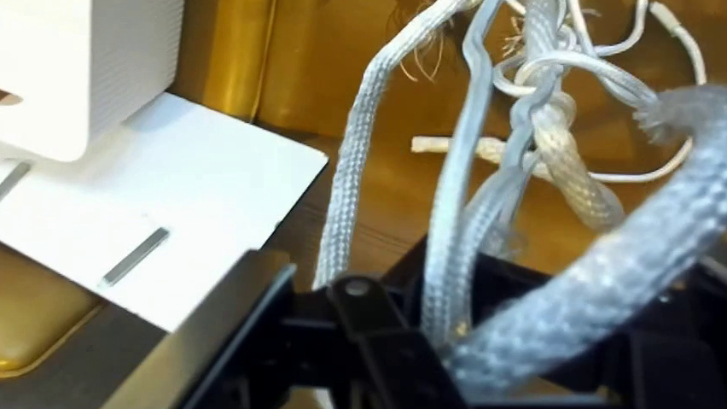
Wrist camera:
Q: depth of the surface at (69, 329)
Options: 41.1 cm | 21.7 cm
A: 41.1 cm
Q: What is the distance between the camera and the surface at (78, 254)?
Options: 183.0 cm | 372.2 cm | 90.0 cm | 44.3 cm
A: 44.3 cm
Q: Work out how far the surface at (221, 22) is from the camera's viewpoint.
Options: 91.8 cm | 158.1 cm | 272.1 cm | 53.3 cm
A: 53.3 cm
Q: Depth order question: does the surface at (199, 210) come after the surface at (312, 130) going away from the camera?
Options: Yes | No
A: No
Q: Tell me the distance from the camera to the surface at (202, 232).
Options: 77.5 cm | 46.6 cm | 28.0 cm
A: 46.6 cm
